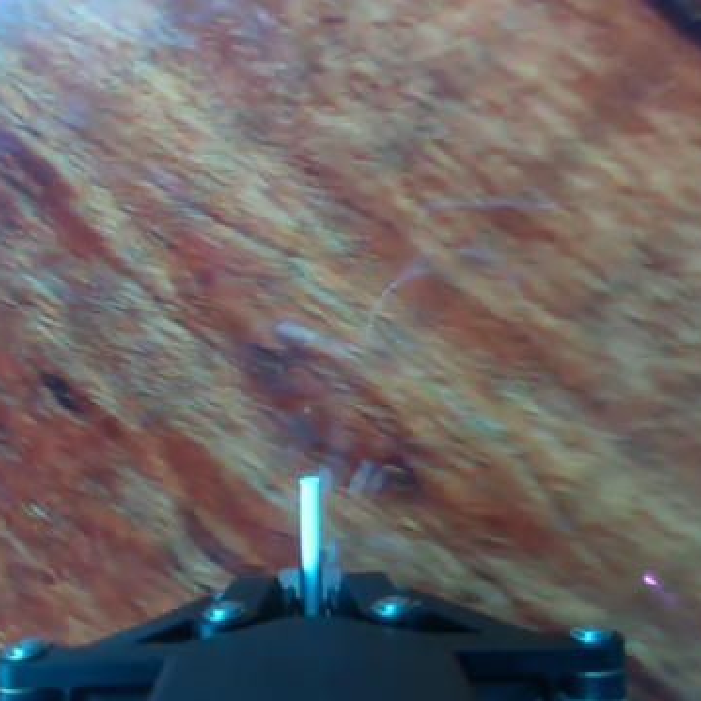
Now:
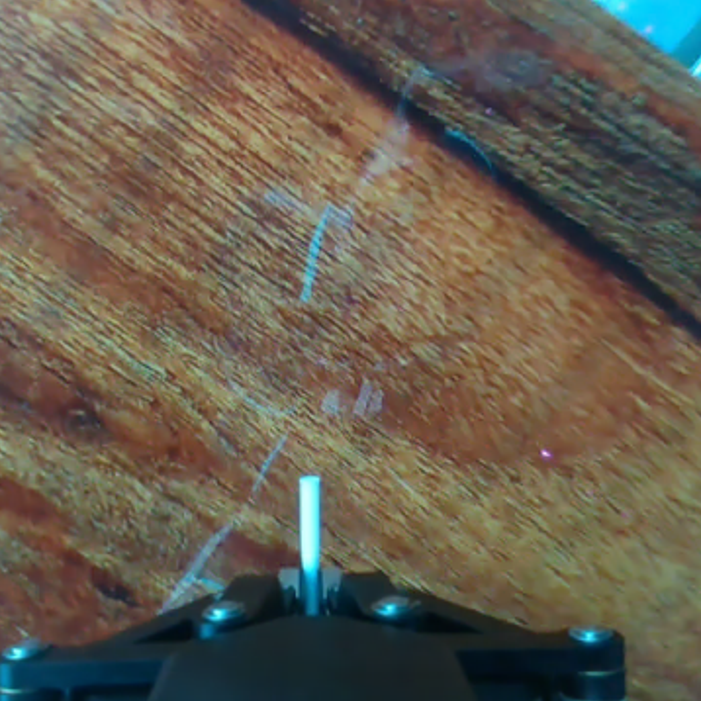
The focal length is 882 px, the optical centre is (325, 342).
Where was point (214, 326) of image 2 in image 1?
[571, 382]
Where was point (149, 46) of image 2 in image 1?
[554, 68]
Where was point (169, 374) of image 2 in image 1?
[506, 434]
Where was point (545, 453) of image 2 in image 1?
out of view
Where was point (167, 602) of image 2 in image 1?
hidden
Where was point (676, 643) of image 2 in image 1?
out of view
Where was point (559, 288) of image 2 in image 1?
out of view
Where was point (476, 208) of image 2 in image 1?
out of view
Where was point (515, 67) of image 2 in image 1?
out of view
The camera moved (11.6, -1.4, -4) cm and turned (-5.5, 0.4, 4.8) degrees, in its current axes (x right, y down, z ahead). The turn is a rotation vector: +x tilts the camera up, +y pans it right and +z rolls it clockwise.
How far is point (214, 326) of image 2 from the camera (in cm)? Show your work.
Same point in image 1: (571, 382)
Lens distortion: small
Corrected for the turn = (571, 382) rotated by (5.5, -0.4, -4.8) degrees = (564, 277)
Parallax in x = 564 - 214 = 350 px
Pixels from centre = 564 - 325 = 239 px
Depth = (focal length · move right - pixels from centre · move ahead) / parallax = (882 · 11.6 - 239 · (-4)) / 350 = (10231.2 - (-956)) / 350 = 11187.2 / 350 = 32.0 cm
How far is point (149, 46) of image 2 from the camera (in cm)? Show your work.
Same point in image 1: (554, 68)
Lens distortion: small
Corrected for the turn = (554, 68) rotated by (5.5, -0.4, -4.8) degrees = (528, -46)
Parallax in x = 528 - 149 = 379 px
Pixels from centre = 528 - 325 = 203 px
Depth = (focal length · move right - pixels from centre · move ahead) / parallax = (882 · 11.6 - 203 · (-4)) / 379 = (10231.2 - (-812)) / 379 = 11043.2 / 379 = 29.1 cm
